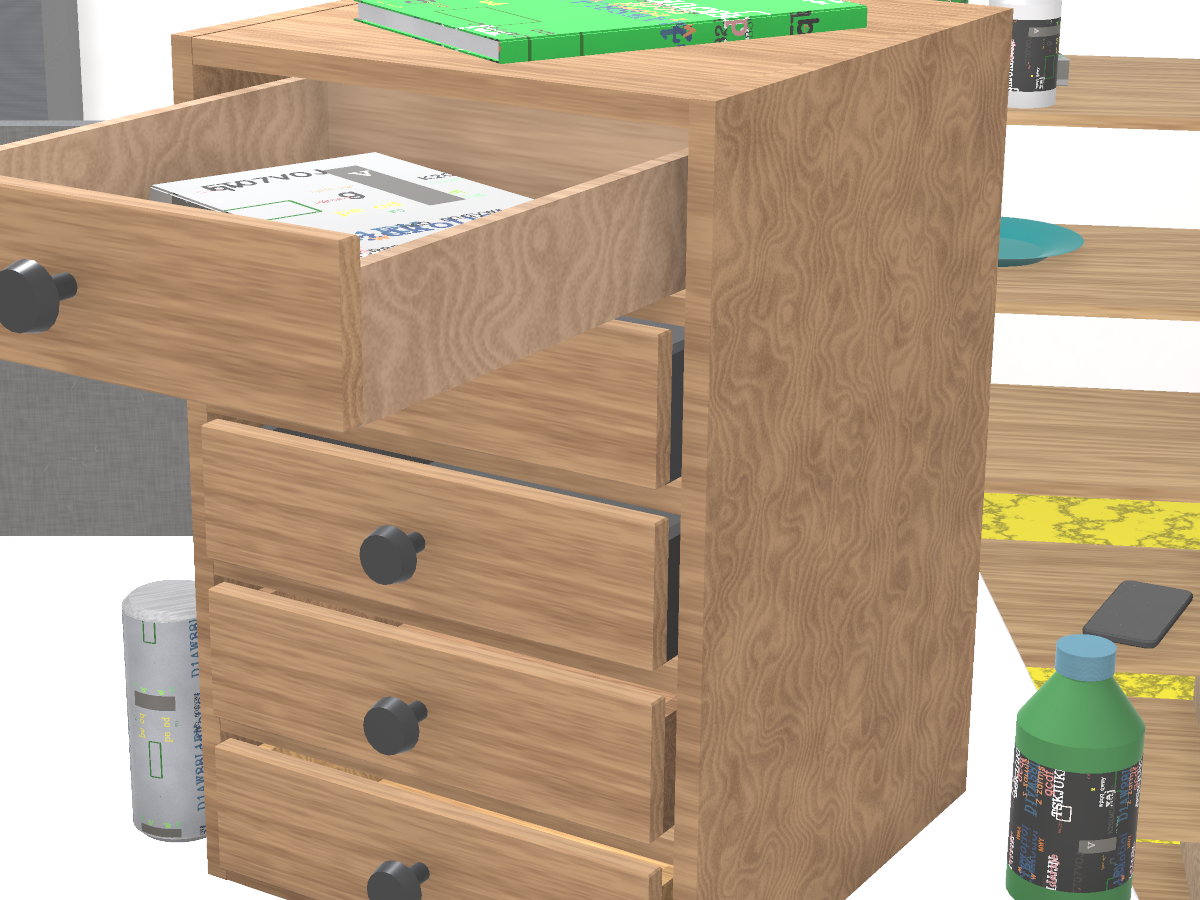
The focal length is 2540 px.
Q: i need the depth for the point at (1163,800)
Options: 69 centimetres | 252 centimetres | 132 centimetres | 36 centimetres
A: 252 centimetres
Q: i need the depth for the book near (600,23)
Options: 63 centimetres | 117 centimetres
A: 117 centimetres
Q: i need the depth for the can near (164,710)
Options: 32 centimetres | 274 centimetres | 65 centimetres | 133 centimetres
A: 133 centimetres
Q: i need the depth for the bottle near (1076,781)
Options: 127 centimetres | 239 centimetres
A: 127 centimetres
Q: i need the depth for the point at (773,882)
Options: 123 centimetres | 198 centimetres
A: 123 centimetres
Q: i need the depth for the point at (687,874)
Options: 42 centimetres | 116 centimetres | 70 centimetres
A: 116 centimetres
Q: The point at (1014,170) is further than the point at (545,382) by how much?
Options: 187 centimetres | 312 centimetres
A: 312 centimetres
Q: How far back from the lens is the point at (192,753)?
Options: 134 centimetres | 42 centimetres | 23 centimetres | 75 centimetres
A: 134 centimetres
